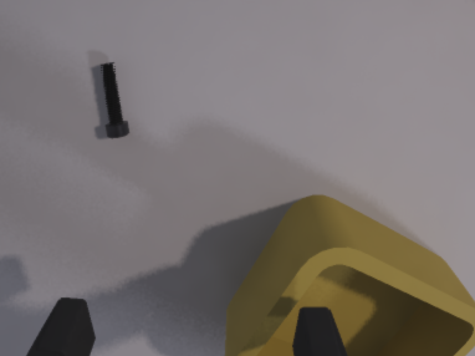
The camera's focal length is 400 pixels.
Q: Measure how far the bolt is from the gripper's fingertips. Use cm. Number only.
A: 9
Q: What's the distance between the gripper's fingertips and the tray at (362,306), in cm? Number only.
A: 10
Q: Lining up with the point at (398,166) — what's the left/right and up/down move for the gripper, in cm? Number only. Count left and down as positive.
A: -9, -4
